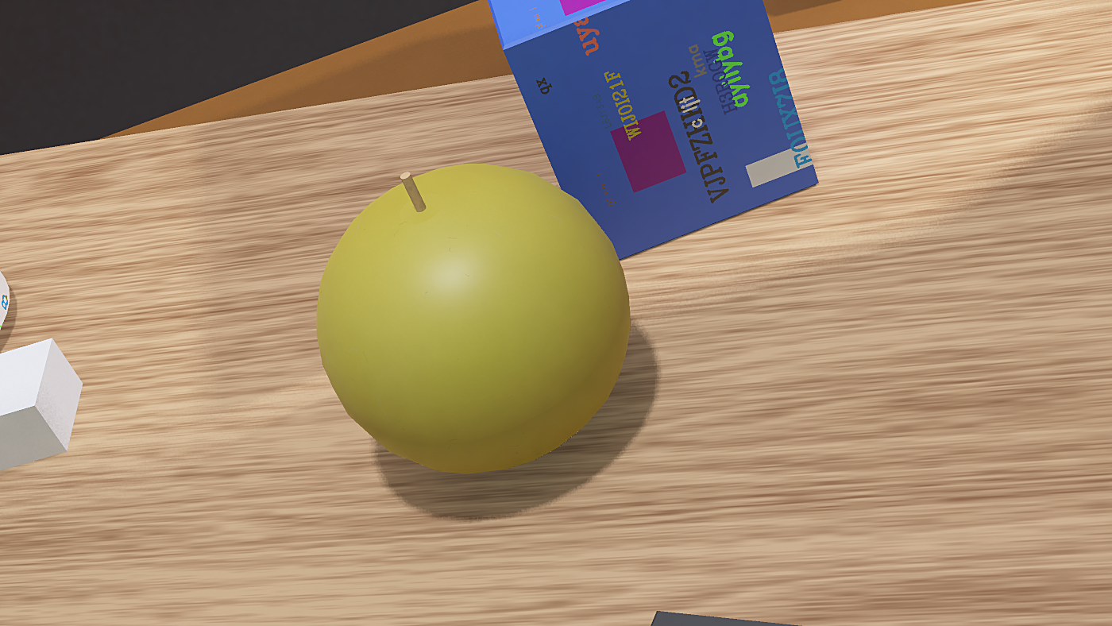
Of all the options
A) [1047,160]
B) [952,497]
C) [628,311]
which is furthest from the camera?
[1047,160]

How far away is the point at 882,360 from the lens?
45.7cm

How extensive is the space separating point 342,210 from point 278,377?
0.242ft

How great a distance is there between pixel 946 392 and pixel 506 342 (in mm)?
105

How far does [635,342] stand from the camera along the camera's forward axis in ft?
1.61

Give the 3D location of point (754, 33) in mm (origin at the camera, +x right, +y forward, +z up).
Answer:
(51, 484, 72)

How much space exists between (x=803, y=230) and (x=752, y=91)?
4.0 cm

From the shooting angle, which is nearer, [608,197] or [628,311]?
[628,311]

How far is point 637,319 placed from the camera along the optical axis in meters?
0.50

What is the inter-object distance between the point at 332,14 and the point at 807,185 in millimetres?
1672

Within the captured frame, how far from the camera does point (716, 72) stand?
489 mm

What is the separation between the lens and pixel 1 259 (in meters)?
0.63

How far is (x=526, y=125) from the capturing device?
58.7 centimetres

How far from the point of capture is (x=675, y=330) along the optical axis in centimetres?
49.1

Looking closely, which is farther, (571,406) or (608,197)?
(608,197)

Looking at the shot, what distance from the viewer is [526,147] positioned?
0.58 m

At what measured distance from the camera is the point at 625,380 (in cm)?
48.3

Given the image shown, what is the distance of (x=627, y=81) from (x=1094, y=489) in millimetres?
160

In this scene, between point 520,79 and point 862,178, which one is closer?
point 520,79

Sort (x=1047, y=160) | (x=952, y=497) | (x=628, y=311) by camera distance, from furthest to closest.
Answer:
(x=1047, y=160), (x=628, y=311), (x=952, y=497)

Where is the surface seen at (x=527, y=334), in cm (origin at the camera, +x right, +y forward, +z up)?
(-0.7, 42.8, -0.5)

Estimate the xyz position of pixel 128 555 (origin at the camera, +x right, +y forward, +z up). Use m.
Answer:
(-0.113, 0.496, -0.064)

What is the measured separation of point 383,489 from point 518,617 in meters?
0.07
